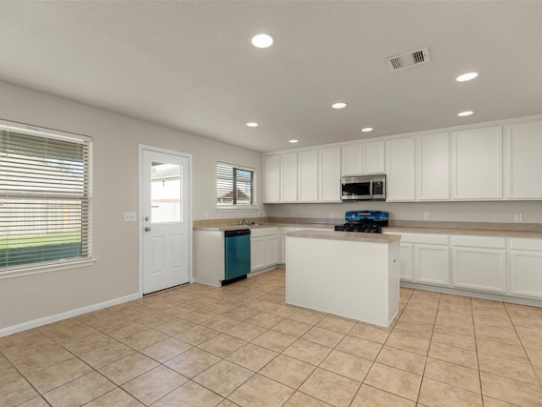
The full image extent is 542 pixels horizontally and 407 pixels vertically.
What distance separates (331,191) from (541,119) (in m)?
3.04

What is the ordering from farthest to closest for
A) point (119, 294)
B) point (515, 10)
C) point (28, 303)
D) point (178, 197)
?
point (178, 197) > point (119, 294) > point (28, 303) > point (515, 10)

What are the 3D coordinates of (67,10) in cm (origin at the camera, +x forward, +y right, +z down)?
(175, -127, -119)

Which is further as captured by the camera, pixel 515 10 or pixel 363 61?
pixel 363 61

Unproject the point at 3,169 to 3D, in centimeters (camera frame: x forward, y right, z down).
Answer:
(274, -263, -34)

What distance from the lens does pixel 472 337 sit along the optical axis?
112 inches

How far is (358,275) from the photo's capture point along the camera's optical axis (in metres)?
3.17

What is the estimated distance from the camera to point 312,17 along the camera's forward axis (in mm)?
1877

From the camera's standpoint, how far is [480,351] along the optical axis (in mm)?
2571

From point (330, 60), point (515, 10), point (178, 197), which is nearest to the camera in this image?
point (515, 10)

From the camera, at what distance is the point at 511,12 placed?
1.88 m

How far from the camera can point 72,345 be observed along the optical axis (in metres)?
2.56

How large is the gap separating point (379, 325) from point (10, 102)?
14.3ft

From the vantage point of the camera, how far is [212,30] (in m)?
1.99

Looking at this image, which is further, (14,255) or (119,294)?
(119,294)

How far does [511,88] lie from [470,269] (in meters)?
2.34

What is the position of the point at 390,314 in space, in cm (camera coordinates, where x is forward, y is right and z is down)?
(309, 124, 116)

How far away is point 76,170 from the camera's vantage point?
3307 mm

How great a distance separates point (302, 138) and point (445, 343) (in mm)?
3595

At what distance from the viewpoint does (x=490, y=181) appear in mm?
4259

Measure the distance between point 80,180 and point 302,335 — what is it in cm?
303

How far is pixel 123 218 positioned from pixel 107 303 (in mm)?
1075
